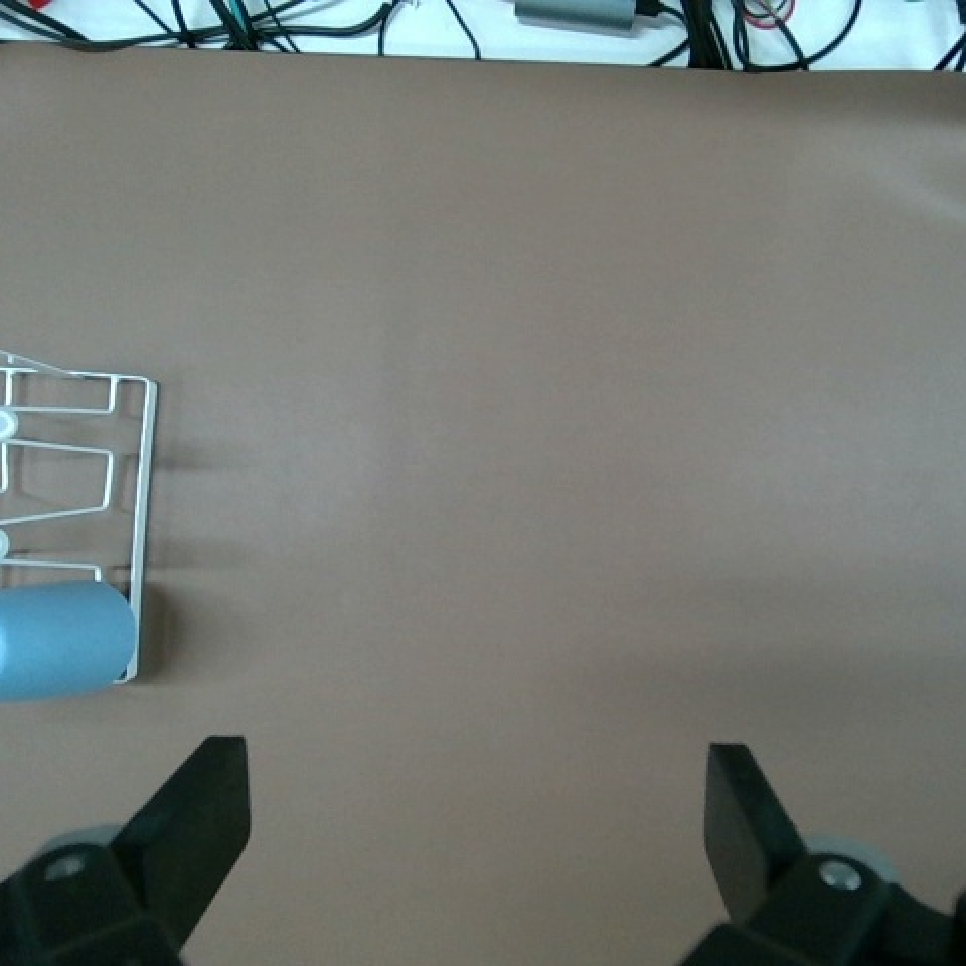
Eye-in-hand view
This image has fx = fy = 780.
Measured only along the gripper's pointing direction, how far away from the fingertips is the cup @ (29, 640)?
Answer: ~27.5 centimetres.
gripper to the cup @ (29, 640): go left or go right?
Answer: Left.
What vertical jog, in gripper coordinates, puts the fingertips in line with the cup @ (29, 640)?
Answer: Down: 4.8 centimetres.
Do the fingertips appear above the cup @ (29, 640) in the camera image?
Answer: No.
